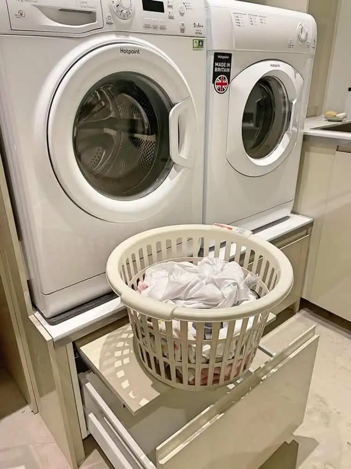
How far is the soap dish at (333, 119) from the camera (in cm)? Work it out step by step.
Opposite edges: (324, 118), (345, 119)
True span ≈ 10.5 cm
Apparent span = √((345 − 324)² + (119 − 118)²) = 21 px
Focal length ≈ 370 px
Distance = focal length × true span / apparent span = 370 × 10.5 / 21 = 185.0 cm
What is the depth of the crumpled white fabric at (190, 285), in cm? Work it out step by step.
Opposite edges: (138, 282), (256, 282)
True span ≈ 30.5 cm
Apparent span = 256 − 138 = 118 px
Distance = focal length × true span / apparent span = 370 × 30.5 / 118 = 95.6 cm
